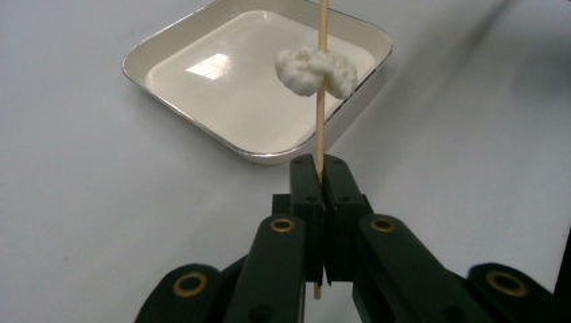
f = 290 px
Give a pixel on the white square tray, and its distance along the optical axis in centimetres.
(241, 98), 19.9 cm

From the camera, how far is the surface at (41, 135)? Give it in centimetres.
18.5

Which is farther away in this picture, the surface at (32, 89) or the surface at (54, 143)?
surface at (32, 89)

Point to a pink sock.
Not visible.

